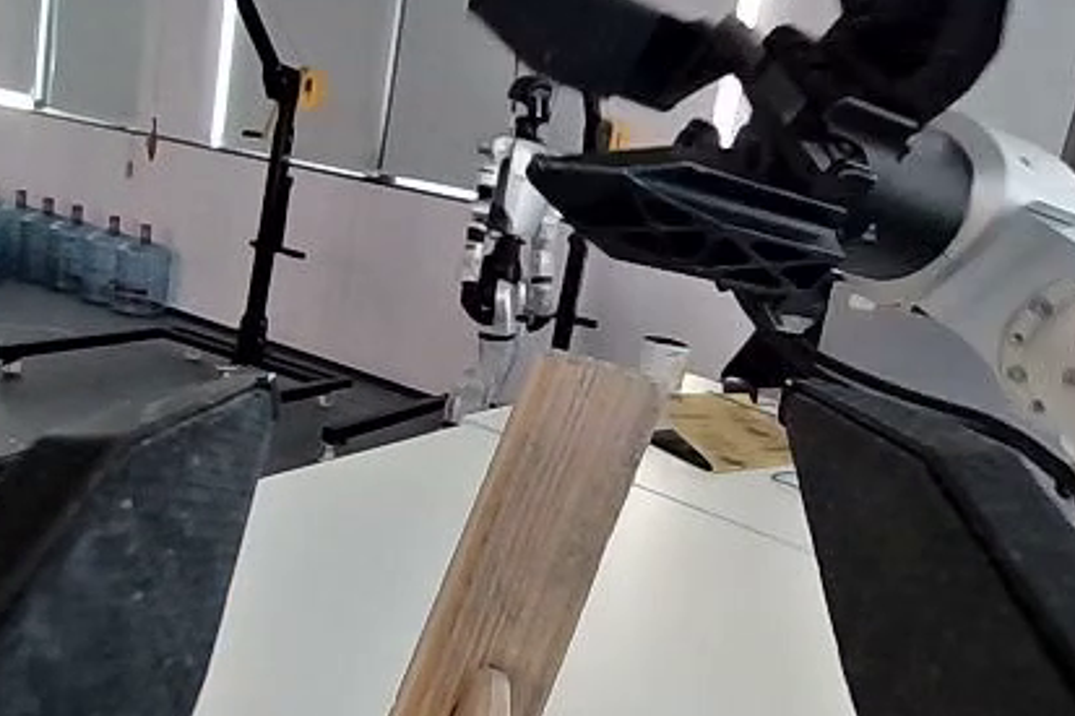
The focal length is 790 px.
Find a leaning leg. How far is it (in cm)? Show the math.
Position in the image: (519, 615)
Opposite edges: (427, 617), (557, 670)
Span in the image = sqrt((557 - 427)**2 + (670 - 617)**2) = 140 px
True span ~ 2.6 cm
Depth = focal length * true span / span in the image = 790 * 2.6 / 140 = 14.7 cm
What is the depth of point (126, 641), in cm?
6.5
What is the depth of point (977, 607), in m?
0.06
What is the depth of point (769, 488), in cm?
88.4
